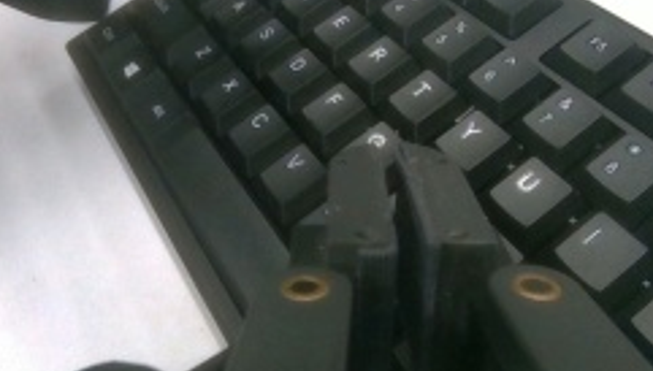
Input: If I drew a straight line from the point at [638, 82] to the point at [226, 50], how long would it be (mm)? A rough figure will do. Use a full sentence.
Output: As the crow flies, the point at [638, 82] to the point at [226, 50] is 119 millimeters.
Input: Is the point at [242, 112] in excess of 300 millimeters from the lens? (yes/no)
Output: no
Input: From the camera's point of view, is the point at [226, 50] more than 400 millimeters away? (yes/no)
Output: no
Input: What distance separates the point at [638, 82] from the camera (mm)? A rough figure will do. Use a full sentence.
Output: The camera sees the point at [638, 82] at a depth of 135 millimeters.
Input: What's the range from the camera to the point at [117, 144] (mm)? A rough figure will do. Use a full sentence.
Output: From where the picture was taken, the point at [117, 144] is about 198 millimeters away.
